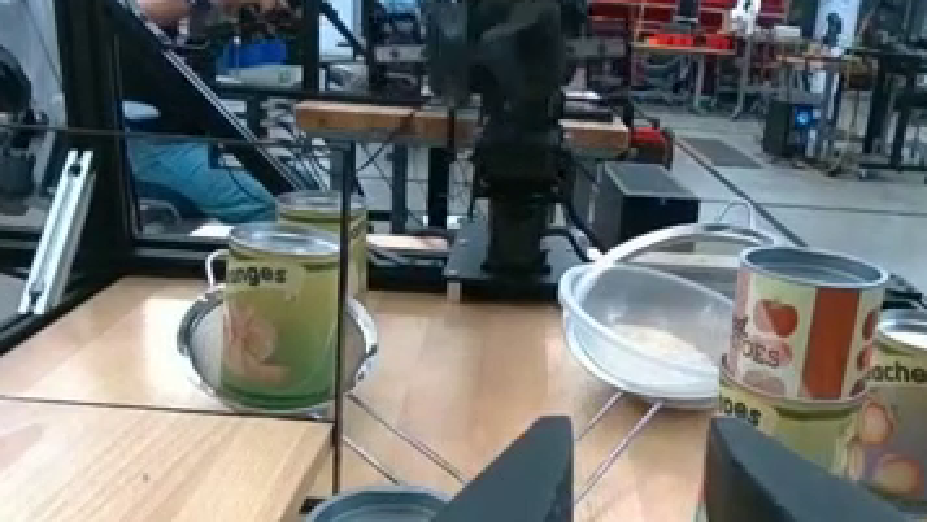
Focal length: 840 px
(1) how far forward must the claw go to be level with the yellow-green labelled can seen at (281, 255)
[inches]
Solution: For the fingertips to be even with the yellow-green labelled can seen at (281, 255), the arm must advance 13.5 inches.
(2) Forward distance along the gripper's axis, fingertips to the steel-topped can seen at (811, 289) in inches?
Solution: Depth-wise, along the approach, the steel-topped can seen at (811, 289) lies in front of the fingers by 9.2 inches.
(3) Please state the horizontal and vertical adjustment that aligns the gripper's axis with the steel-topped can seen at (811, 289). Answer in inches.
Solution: The in-plane displacement from the gripper axis to the steel-topped can seen at (811, 289) amounts to 3.6 inches to the right and 2.1 inches down.
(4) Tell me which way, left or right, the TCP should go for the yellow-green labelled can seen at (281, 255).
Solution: The yellow-green labelled can seen at (281, 255) is positioned to the gripper's left.
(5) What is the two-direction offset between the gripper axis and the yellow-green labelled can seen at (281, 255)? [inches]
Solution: To center the yellow-green labelled can seen at (281, 255) on the tool axis, the gripper moves 6.5 inches to the left and 2.7 inches down.
